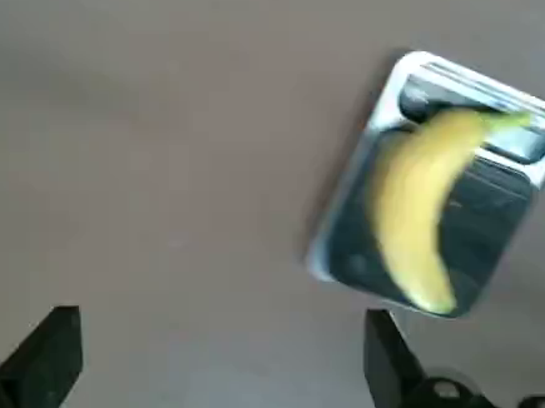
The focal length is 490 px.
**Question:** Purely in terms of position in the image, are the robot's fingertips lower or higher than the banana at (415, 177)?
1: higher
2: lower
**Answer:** 2

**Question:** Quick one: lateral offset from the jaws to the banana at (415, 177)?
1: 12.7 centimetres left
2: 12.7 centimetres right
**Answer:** 2

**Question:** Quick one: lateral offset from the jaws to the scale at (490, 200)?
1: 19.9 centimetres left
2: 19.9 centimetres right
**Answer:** 2

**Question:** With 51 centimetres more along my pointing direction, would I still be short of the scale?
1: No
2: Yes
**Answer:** 1

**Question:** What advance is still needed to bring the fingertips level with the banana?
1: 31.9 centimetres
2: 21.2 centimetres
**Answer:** 2

